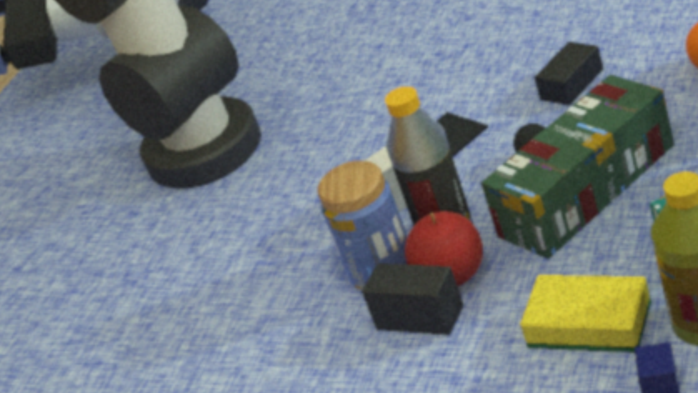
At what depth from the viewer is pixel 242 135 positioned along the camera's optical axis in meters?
1.497

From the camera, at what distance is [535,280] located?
1167mm

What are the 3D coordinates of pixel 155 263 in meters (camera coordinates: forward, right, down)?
(1.409, -0.200, 0.070)

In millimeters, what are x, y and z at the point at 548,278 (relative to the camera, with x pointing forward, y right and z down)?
(1160, 173, 72)

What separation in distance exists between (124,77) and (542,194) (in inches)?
19.52

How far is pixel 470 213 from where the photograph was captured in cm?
128.9

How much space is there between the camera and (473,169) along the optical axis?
4.500 feet

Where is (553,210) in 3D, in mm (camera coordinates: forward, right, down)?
(1209, 185, 13)

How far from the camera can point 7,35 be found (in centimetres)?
170.8

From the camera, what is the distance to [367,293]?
1.193 metres

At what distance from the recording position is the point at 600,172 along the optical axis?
4.058 ft

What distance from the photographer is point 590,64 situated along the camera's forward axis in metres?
1.421

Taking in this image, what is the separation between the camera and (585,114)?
4.161 feet
